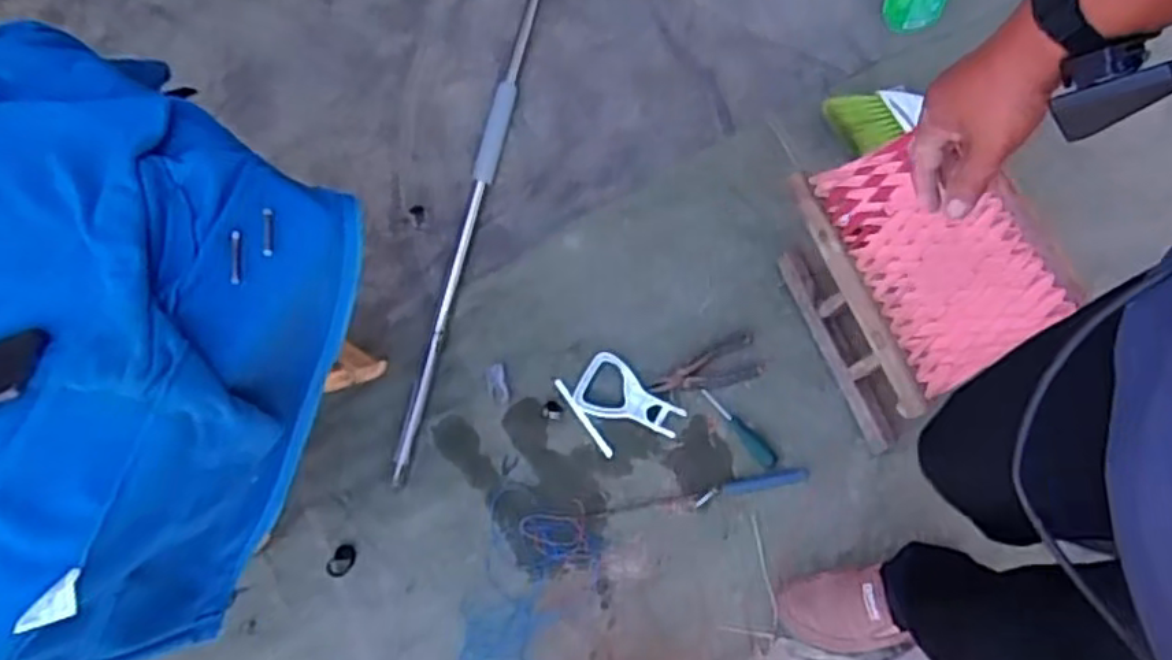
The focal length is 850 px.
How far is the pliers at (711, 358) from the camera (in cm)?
124.9
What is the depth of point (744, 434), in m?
1.217
